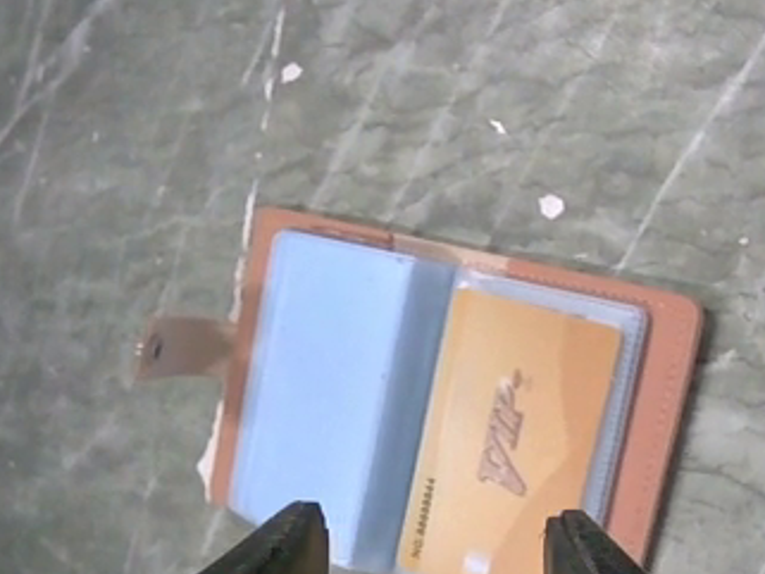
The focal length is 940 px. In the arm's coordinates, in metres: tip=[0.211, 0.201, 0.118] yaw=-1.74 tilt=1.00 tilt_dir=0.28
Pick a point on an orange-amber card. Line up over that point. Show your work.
Orange-amber card: at (525, 367)
Going straight down, the gripper lands at: (699, 465)
Offset right in the image ≈ -0.045 m
Offset up in the image ≈ 0.025 m
Image right, in the arm's axes = (cos(yaw), sin(yaw)) = (cos(-1.74), sin(-1.74)) = (-0.168, -0.986)
Image up, in the arm's axes = (-sin(yaw), cos(yaw)) = (0.986, -0.168)
Move = offset right × image right + offset up × image up = -0.045 × (-0.168, -0.986) + 0.025 × (0.986, -0.168) = (0.032, 0.040) m
Goal = tip + move = (0.211, 0.201) + (0.032, 0.040) = (0.243, 0.241) m
Distance to move = √(0.032² + 0.040²) = 0.051 m
Lined up before moving (within 0.02 m)? 0.051 ≥ 0.02, so no
